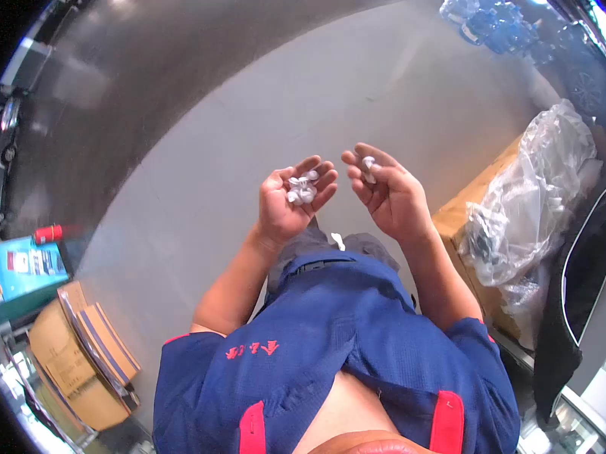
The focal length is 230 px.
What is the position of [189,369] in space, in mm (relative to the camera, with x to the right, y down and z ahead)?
(-144, 172, 221)

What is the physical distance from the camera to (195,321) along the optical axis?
1.187 ft

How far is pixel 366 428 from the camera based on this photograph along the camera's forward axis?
0.132 metres

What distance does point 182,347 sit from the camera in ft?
0.906

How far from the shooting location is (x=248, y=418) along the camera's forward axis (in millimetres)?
125

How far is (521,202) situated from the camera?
809mm

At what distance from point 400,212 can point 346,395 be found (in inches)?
9.51

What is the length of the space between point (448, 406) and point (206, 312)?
374 mm

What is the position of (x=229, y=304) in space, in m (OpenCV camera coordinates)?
(-0.126, 0.129, 0.364)

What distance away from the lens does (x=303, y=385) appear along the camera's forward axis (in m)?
0.168

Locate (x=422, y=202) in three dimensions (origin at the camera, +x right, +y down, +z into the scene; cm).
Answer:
(16.7, -3.6, 29.5)

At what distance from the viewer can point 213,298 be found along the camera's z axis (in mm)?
364

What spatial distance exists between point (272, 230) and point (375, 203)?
0.552 feet

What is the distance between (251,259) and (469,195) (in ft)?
4.315

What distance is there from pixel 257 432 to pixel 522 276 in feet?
4.921

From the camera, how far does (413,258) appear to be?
0.325m

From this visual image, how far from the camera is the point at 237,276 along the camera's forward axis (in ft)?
1.214
